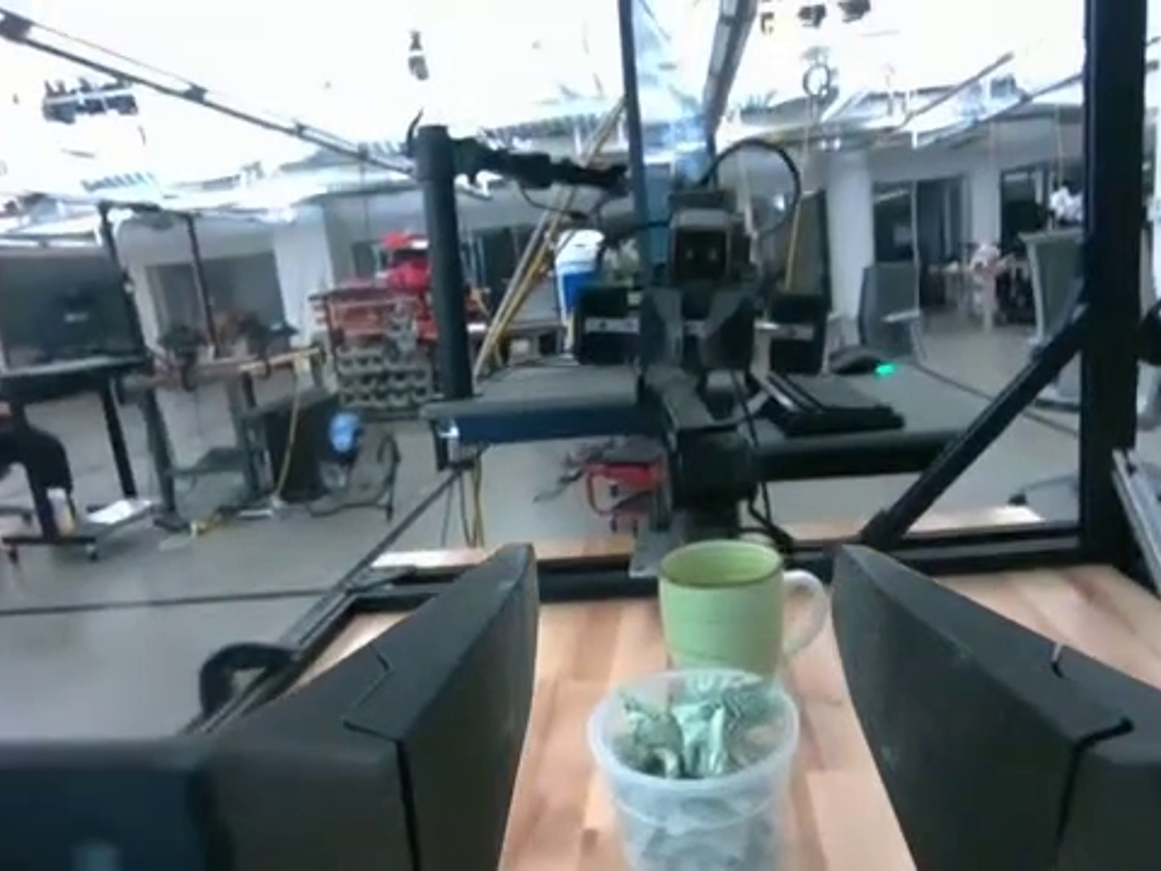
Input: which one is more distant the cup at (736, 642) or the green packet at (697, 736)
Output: The cup is the farther one.
